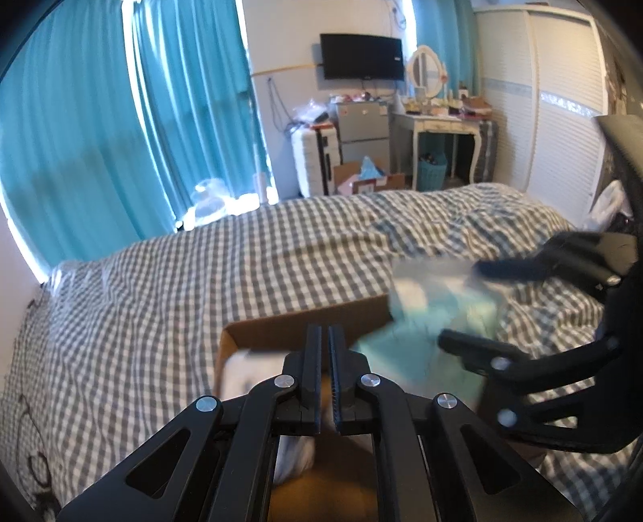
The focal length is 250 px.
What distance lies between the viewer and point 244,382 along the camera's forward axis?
0.470 ft

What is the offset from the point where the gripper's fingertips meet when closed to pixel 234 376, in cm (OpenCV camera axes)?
(-5.6, 3.5, 1.7)

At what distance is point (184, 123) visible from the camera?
1560 mm

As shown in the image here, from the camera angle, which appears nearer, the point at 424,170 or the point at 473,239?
the point at 473,239

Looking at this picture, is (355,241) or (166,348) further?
(355,241)

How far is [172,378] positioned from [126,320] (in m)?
0.149

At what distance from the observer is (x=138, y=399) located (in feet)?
0.729

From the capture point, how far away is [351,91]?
1630 millimetres

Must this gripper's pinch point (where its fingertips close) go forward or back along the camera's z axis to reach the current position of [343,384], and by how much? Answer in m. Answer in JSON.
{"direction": "back", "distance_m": 0.054}

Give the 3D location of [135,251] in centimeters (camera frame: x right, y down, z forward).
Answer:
(-40.0, -4.1, 43.3)

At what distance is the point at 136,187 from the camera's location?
1.282m

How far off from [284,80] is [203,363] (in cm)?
202.5

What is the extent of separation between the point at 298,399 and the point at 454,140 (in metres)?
2.597

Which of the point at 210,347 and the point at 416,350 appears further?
the point at 210,347

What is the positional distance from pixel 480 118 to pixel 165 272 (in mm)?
2439

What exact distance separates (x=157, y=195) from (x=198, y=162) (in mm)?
474

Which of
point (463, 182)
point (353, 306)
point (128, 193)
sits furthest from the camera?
point (463, 182)

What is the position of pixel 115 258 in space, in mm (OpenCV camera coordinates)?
(-462, -27, 425)

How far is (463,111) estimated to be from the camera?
1.543 metres

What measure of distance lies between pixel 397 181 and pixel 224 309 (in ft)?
4.894

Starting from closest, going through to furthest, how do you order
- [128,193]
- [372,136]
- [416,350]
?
[416,350] → [128,193] → [372,136]

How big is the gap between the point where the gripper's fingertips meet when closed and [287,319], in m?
0.074

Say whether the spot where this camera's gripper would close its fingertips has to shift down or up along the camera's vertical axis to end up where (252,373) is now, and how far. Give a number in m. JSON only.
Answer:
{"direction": "down", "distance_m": 0.032}

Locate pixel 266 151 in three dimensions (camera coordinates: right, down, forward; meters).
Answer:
(-0.435, -0.996, 1.868)

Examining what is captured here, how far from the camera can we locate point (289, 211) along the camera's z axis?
449mm

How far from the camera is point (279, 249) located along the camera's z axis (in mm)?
386

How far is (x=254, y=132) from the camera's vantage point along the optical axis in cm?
179.9
